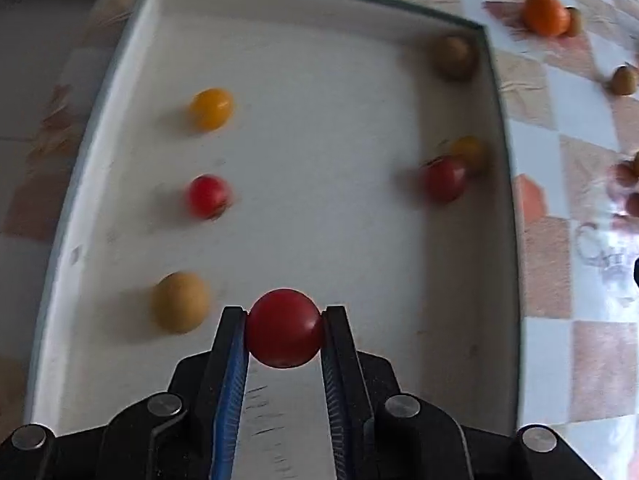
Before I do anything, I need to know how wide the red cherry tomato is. Best guess: 1.9 centimeters.
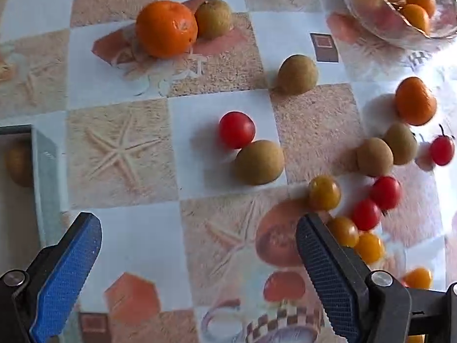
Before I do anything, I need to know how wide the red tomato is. Best guess: 2.2 centimeters.
